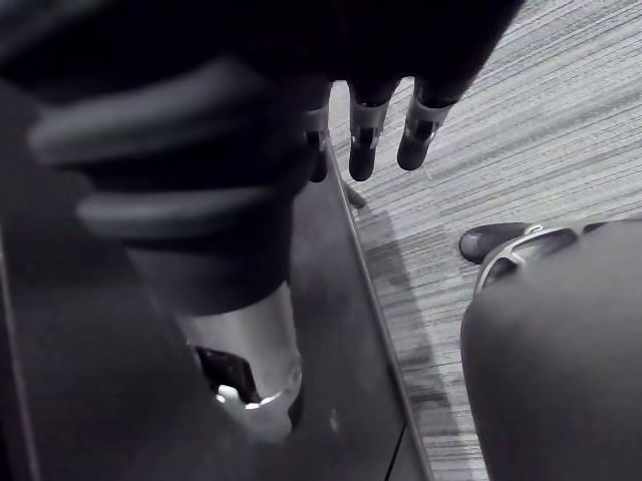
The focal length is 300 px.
Estimate, in the real 3D scene, the distance from the surface at x=581, y=334 to the grey floor @ x=543, y=119. Answer in centimetres. Number only. -> 50.7
Report the depth value at the surface at x=574, y=331. Answer in centimetres. Number only. -> 14.0
The grey floor @ x=543, y=119 — depth? Answer in centimetres. Number only. -> 49.5
What distance separates the surface at x=457, y=399 from the camera? Answer in centimetres. Number only. -> 54.9
Out of the surface at x=418, y=397 and the surface at x=306, y=392, which is closer in? -> surface at x=306, y=392
Please report the distance between the lens and the surface at x=17, y=292. Answer in centimetres. Number only. -> 8.0
